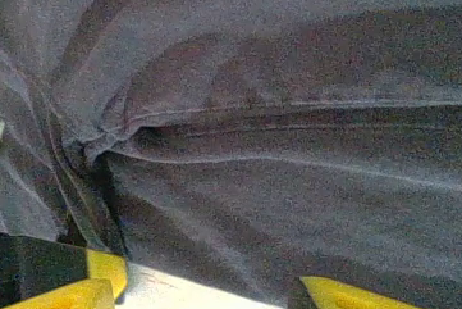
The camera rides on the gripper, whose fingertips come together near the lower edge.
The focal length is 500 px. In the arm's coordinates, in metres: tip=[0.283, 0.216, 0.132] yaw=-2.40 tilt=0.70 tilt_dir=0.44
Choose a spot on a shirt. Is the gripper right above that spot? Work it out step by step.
Shirt: pixel (328, 36)
Where the gripper would land: (407, 140)
Gap right in the picture ≈ -0.033 m
Gap up in the picture ≈ 0.035 m
Picture right, in the arm's axes = (cos(yaw), sin(yaw)) = (cos(-2.40), sin(-2.40)) = (-0.737, -0.675)
Picture up, in the arm's axes = (-sin(yaw), cos(yaw)) = (0.675, -0.737)
Move = gap right × picture right + gap up × picture up = -0.033 × (-0.737, -0.675) + 0.035 × (0.675, -0.737) = (0.048, -0.004) m
Target = tip + move = (0.283, 0.216) + (0.048, -0.004) = (0.331, 0.212) m
Length of the move = √(0.048² + (-0.004)²) = 0.048 m
Lined up (within 0.02 m)? 0.048 ≥ 0.02, so no
